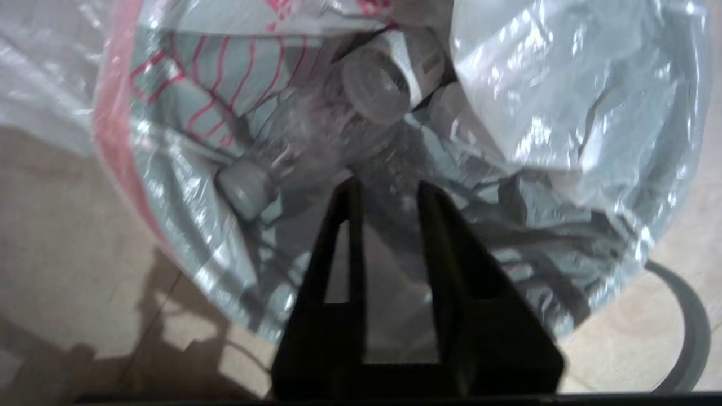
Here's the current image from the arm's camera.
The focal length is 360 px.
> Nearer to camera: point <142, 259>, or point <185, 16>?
point <185, 16>
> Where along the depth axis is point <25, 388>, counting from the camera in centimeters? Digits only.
56.4
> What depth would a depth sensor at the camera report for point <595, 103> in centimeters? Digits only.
14.5
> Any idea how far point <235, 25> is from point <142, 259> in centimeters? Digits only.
42.7
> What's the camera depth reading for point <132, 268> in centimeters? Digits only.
50.2
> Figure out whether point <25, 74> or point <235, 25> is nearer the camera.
point <235, 25>
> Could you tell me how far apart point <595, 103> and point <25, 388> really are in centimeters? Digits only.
81.4
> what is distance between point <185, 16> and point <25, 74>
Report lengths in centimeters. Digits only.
13.9
